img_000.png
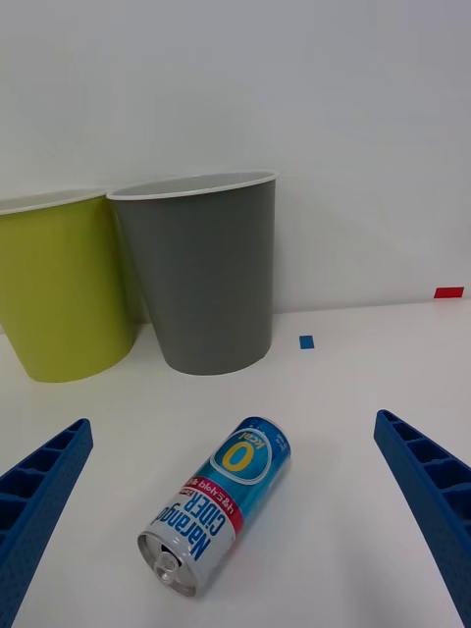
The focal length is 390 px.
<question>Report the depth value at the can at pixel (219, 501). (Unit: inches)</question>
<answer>10.5</answer>
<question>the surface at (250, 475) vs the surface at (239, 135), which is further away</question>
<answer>surface at (239, 135)</answer>
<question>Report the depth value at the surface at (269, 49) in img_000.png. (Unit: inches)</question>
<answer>19.1</answer>
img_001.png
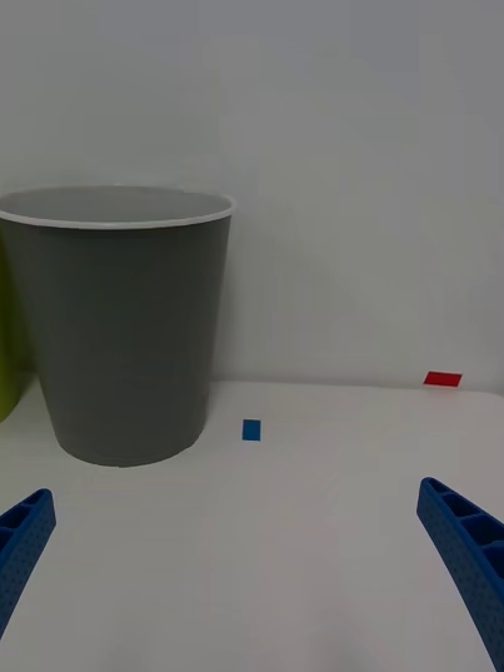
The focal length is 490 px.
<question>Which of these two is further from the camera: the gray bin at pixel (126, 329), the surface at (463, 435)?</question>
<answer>surface at (463, 435)</answer>
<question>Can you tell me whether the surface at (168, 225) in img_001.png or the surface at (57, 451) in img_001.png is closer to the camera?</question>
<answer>surface at (168, 225) in img_001.png</answer>
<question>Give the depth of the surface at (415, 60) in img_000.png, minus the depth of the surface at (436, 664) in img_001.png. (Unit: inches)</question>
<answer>7.3</answer>
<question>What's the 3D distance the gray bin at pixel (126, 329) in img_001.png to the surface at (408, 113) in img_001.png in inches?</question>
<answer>13.7</answer>
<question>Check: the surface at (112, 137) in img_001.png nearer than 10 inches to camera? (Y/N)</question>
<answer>N</answer>
